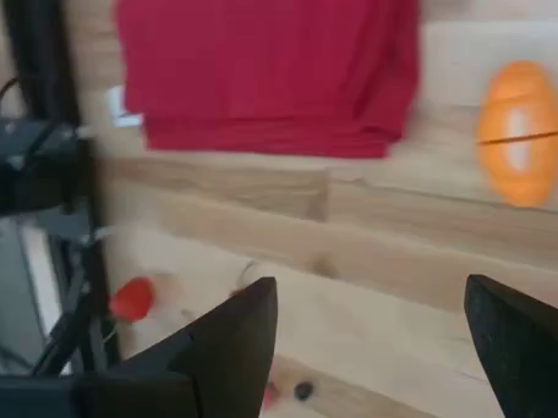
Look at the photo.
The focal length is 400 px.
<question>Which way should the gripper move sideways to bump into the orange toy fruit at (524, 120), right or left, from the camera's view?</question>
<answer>Right.</answer>
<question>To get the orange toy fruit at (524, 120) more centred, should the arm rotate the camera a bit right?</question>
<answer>Yes.</answer>
